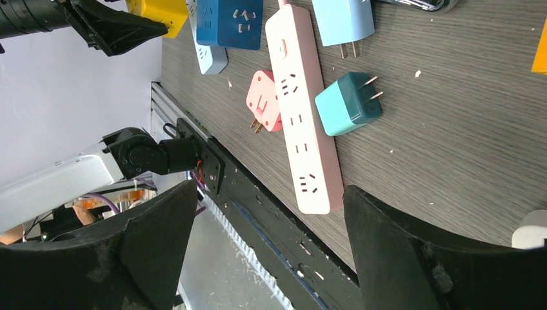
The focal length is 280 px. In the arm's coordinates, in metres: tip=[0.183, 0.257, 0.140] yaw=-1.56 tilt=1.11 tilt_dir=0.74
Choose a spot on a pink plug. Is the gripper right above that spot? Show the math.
Pink plug: at (262, 104)
Where the gripper would land: (397, 163)
Gap right in the image ≈ -0.161 m
Gap up in the image ≈ 0.049 m
Image right, in the arm's axes = (cos(yaw), sin(yaw)) = (cos(-1.56), sin(-1.56)) = (0.011, -1.000)
Image up, in the arm's axes = (-sin(yaw), cos(yaw)) = (1.000, 0.011)
Move = gap right * image right + gap up * image up = -0.161 * (0.011, -1.000) + 0.049 * (1.000, 0.011) = (0.047, 0.162) m
Target = tip + move = (0.183, 0.257) + (0.047, 0.162) = (0.230, 0.419) m
Length of the move = sqrt(0.047^2 + 0.162^2) = 0.169 m
Lined up (within 0.02 m)? 0.169 >= 0.02, so no
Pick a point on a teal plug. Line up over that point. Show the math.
Teal plug: at (346, 103)
Where the gripper would land: (397, 163)
Gap right in the image ≈ -0.030 m
Gap up in the image ≈ 0.047 m
Image right, in the arm's axes = (cos(yaw), sin(yaw)) = (cos(-1.56), sin(-1.56)) = (0.011, -1.000)
Image up, in the arm's axes = (-sin(yaw), cos(yaw)) = (1.000, 0.011)
Move = gap right * image right + gap up * image up = -0.030 * (0.011, -1.000) + 0.047 * (1.000, 0.011) = (0.047, 0.031) m
Target = tip + move = (0.183, 0.257) + (0.047, 0.031) = (0.230, 0.288) m
Length of the move = sqrt(0.047^2 + 0.031^2) = 0.056 m
Lined up before the move (within 0.02 m)? 0.056 >= 0.02, so no
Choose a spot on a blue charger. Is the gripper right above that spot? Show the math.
Blue charger: at (228, 17)
Where the gripper would land: (397, 163)
Gap right in the image ≈ -0.178 m
Gap up in the image ≈ 0.144 m
Image right, in the arm's axes = (cos(yaw), sin(yaw)) = (cos(-1.56), sin(-1.56)) = (0.011, -1.000)
Image up, in the arm's axes = (-sin(yaw), cos(yaw)) = (1.000, 0.011)
Move = gap right * image right + gap up * image up = -0.178 * (0.011, -1.000) + 0.144 * (1.000, 0.011) = (0.142, 0.180) m
Target = tip + move = (0.183, 0.257) + (0.142, 0.180) = (0.325, 0.437) m
Length of the move = sqrt(0.142^2 + 0.180^2) = 0.229 m
Lined up (within 0.02 m)? 0.229 >= 0.02, so no
